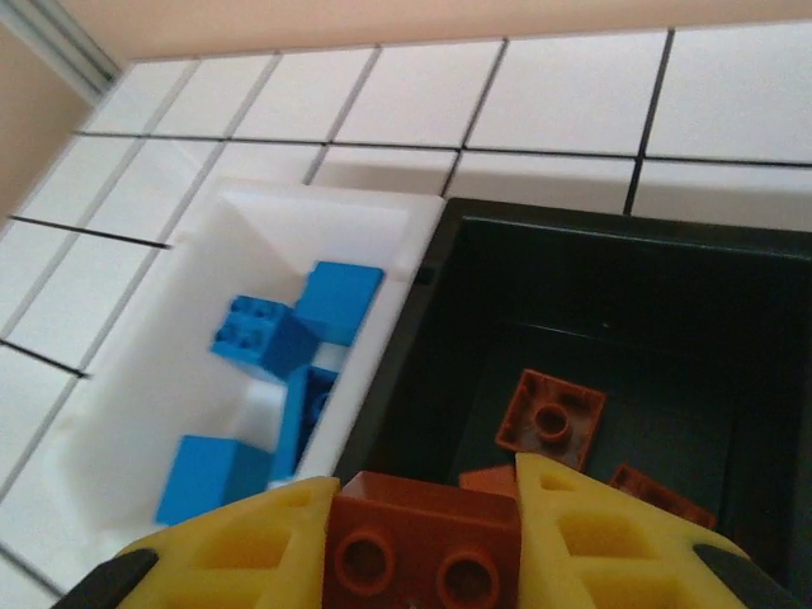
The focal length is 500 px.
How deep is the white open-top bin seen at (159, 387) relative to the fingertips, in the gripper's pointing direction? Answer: Estimated 11.3 centimeters.
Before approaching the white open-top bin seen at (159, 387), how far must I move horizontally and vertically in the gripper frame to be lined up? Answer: Move the gripper 11.1 centimeters left and 5.6 centimeters down.
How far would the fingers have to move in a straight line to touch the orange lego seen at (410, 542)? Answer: That's about 2.2 centimeters.
